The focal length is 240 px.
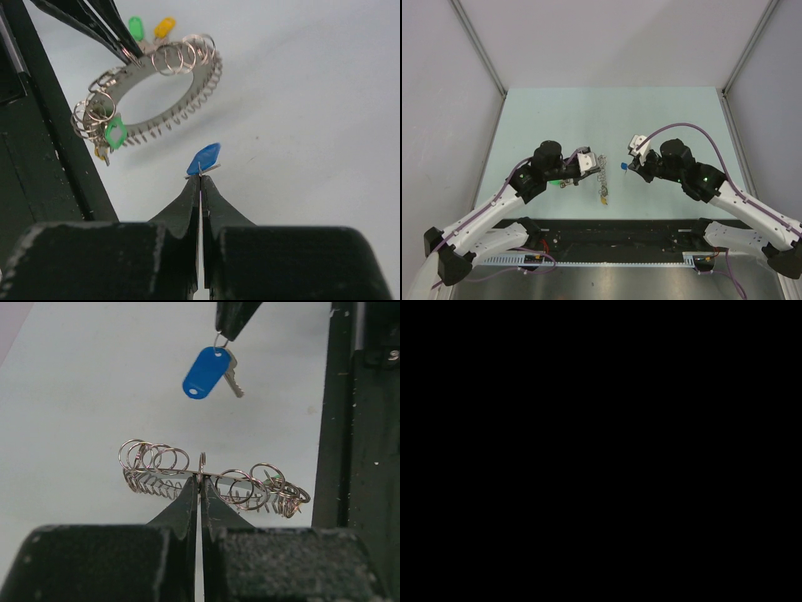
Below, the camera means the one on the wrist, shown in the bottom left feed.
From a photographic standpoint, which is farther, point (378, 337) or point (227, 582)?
point (378, 337)

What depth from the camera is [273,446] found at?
1.202 feet

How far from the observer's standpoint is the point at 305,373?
39.5 centimetres

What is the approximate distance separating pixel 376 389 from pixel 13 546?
63.1cm

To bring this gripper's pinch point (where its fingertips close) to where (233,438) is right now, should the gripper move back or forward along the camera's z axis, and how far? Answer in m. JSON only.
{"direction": "forward", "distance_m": 0.236}

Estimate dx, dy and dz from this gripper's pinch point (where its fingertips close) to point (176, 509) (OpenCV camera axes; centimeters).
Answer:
(-0.8, 0.4, -5.4)

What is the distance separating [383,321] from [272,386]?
197 millimetres

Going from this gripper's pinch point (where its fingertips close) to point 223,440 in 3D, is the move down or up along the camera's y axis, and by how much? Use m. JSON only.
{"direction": "up", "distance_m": 0.039}

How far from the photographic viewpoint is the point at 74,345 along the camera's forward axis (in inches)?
21.37

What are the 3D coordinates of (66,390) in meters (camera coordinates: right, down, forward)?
(-0.282, -0.132, 0.503)

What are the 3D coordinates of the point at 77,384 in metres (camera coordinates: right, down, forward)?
(-0.259, -0.145, 0.503)

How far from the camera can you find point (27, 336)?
1.921 ft

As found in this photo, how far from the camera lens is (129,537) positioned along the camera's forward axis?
3.4 cm

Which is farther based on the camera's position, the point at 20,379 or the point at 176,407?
the point at 20,379

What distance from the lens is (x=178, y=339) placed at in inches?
18.91

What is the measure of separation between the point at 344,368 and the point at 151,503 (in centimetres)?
38.0

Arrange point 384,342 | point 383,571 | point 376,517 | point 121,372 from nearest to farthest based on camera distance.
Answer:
point 383,571, point 376,517, point 384,342, point 121,372

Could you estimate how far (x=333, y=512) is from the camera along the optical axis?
32.3 cm

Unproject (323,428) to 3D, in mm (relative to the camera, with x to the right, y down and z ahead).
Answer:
(183, -38, 367)

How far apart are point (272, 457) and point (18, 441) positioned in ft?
1.61

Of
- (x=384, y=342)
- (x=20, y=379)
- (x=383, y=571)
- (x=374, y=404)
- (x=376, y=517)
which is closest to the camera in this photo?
(x=383, y=571)

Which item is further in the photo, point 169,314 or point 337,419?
point 169,314

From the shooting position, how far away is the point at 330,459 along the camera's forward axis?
348 millimetres

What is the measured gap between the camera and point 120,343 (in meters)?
0.51

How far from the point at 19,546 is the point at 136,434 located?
0.892 ft

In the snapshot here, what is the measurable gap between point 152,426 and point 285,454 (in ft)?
0.74

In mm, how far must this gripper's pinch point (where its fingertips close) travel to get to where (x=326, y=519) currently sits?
249
